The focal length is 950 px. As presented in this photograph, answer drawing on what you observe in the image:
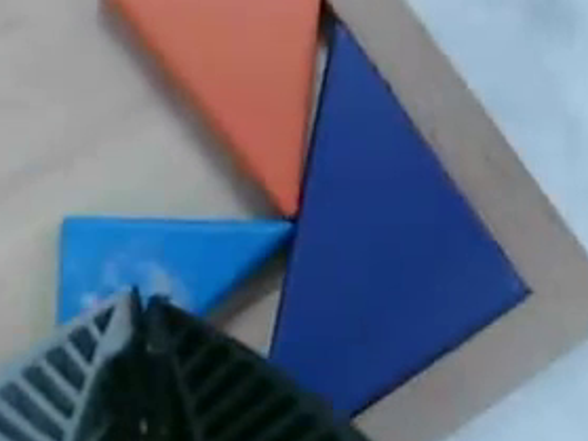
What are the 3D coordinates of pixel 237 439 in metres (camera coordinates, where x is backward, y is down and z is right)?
(-0.098, 0.022, -0.006)

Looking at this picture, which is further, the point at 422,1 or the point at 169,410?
the point at 422,1

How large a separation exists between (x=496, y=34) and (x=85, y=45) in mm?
65

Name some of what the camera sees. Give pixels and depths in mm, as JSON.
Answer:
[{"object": "big triangle", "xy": [388, 220], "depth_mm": 140}, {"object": "small triangle", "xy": [157, 262], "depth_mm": 139}]

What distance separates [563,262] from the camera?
0.142 m

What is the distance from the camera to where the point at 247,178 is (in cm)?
14.9

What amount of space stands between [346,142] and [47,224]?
0.159ft

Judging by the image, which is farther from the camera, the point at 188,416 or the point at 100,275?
the point at 100,275

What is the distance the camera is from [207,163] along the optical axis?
149 millimetres

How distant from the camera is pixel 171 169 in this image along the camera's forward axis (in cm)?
14.9

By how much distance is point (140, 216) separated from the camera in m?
0.148

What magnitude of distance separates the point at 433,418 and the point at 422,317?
0.56 inches

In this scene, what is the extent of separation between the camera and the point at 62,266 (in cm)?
13.9

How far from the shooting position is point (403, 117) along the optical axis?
142 mm

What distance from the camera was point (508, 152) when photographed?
0.469 ft

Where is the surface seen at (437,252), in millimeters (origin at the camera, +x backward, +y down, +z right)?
(-140, 4, 20)

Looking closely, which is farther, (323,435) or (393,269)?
(393,269)
